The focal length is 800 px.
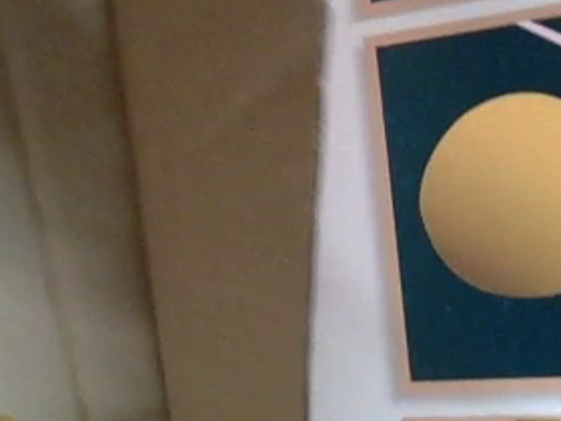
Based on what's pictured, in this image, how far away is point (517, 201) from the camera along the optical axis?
0.696 meters

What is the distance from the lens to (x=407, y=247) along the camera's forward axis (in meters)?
0.723

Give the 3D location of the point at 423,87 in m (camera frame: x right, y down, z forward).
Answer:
(0.130, -0.113, 0.724)

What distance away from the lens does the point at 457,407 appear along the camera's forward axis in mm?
704

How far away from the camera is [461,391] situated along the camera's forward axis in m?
0.704

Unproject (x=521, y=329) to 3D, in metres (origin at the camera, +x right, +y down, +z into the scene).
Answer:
(0.206, 0.101, 0.691)

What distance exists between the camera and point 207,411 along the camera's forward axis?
0.175 m

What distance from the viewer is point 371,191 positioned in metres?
0.735

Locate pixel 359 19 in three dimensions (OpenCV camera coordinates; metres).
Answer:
(0.074, -0.181, 0.744)

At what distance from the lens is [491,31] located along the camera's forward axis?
27.81 inches

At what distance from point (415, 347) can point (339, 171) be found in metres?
0.173

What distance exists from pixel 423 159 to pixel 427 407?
22.0 centimetres

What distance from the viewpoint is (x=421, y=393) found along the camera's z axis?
0.714m

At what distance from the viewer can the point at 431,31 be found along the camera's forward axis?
72.3cm
